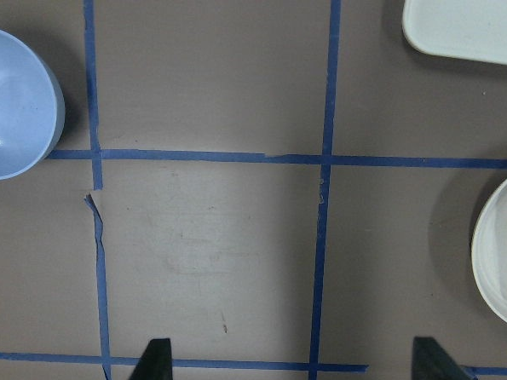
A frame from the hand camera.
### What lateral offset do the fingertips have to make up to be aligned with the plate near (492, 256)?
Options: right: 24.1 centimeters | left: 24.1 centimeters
right: 24.1 centimeters

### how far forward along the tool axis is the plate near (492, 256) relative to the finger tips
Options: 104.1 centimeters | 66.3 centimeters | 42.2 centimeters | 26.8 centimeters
26.8 centimeters

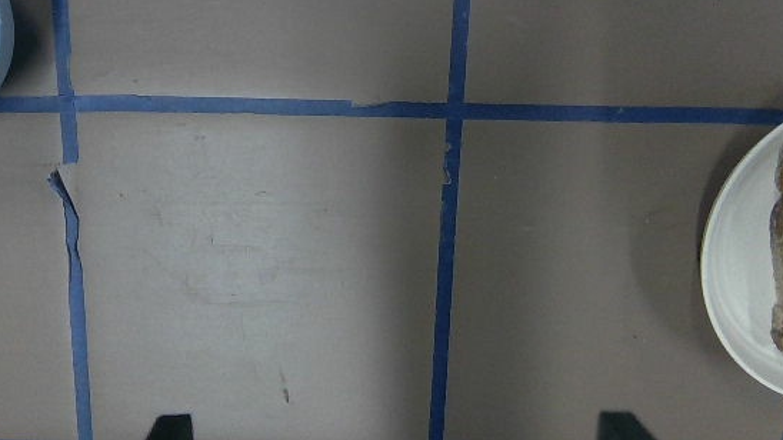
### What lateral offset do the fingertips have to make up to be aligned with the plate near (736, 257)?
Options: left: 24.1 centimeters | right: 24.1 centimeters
right: 24.1 centimeters

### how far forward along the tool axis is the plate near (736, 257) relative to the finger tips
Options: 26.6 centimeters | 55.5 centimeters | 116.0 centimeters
26.6 centimeters

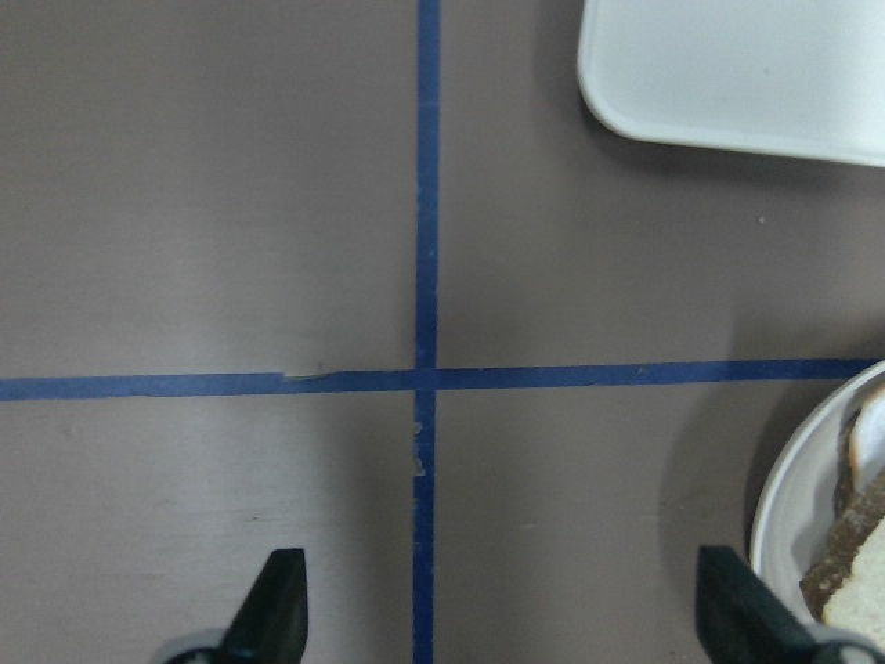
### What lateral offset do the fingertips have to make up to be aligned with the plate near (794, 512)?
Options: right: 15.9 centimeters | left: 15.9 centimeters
right: 15.9 centimeters

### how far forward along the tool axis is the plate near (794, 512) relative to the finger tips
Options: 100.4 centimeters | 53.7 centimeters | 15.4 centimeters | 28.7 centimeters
15.4 centimeters

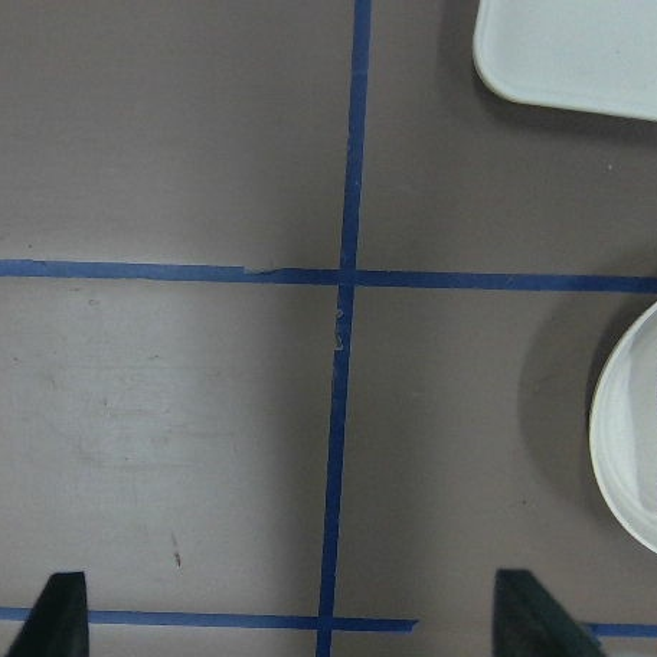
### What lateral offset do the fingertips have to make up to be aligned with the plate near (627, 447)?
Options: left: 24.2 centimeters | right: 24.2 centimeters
right: 24.2 centimeters

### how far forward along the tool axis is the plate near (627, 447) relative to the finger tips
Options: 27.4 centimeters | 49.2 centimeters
27.4 centimeters

